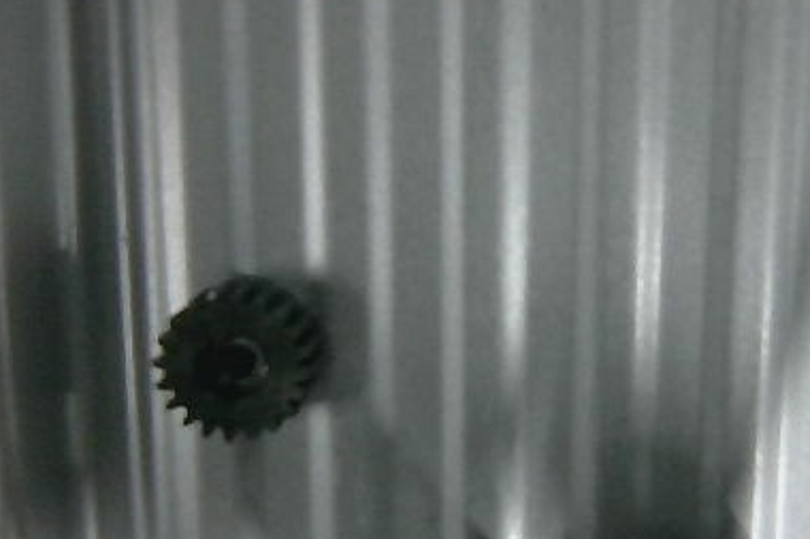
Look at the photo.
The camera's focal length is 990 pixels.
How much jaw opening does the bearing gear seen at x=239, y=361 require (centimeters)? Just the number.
2.1

